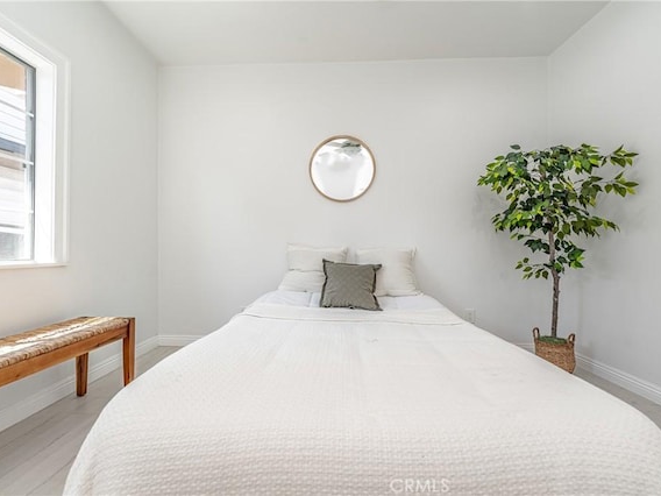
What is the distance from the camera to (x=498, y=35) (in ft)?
9.14

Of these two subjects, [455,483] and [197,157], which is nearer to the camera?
[455,483]

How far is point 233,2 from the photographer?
95.3 inches

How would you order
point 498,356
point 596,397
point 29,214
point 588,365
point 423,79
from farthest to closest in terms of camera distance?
1. point 423,79
2. point 588,365
3. point 29,214
4. point 498,356
5. point 596,397

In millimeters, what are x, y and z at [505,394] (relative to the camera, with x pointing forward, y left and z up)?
(1028, -535, -446)

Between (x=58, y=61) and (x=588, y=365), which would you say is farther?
(x=588, y=365)

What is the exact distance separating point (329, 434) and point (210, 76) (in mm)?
3400

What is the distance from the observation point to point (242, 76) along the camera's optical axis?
10.6ft

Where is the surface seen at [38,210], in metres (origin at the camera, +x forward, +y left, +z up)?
(2.07, 1.79, 0.23)

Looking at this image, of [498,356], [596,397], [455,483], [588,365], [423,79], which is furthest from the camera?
[423,79]

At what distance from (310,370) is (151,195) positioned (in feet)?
8.77

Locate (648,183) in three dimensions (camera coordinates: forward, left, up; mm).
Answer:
(2164, -2050, 416)

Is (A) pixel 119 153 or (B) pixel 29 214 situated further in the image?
(A) pixel 119 153

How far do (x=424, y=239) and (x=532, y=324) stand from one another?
1.27 meters

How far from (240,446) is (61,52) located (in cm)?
259

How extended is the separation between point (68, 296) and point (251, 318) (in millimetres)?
1234

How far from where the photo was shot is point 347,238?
3156 millimetres

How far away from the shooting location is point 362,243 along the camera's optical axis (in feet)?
10.3

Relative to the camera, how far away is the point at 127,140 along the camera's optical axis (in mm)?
2791

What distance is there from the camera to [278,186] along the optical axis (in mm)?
3205

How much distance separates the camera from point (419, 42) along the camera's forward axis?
2876mm

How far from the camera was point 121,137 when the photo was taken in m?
2.72

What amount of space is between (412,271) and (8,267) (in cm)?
268
